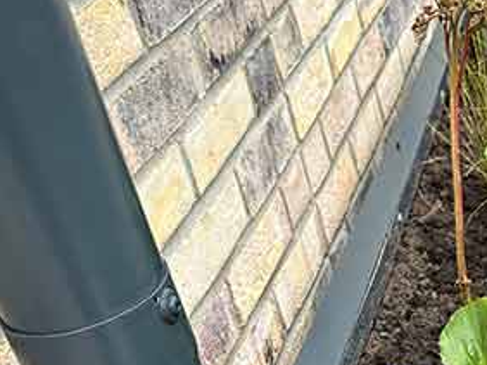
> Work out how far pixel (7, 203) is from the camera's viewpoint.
about 2.7 feet
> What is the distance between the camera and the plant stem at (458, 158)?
about 4.2 feet
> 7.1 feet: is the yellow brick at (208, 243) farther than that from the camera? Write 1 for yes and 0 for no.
0
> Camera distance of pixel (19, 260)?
about 2.7 feet
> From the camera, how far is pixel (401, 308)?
about 4.6 feet
